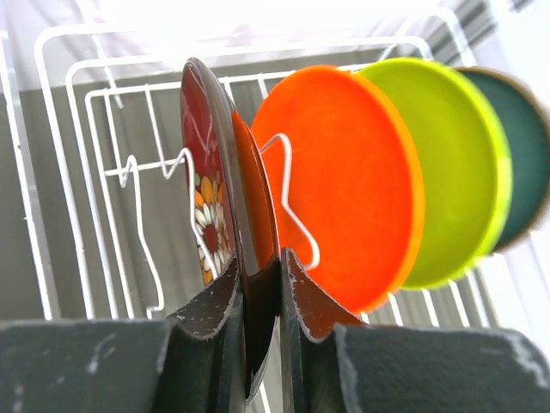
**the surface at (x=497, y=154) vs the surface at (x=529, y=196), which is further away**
the surface at (x=529, y=196)

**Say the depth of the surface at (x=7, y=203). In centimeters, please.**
22.4 cm

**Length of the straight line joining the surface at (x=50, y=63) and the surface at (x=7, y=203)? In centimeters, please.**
9.8 cm

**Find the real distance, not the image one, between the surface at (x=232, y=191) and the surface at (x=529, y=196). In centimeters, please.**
20.1 cm

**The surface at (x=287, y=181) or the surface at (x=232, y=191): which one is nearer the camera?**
the surface at (x=232, y=191)

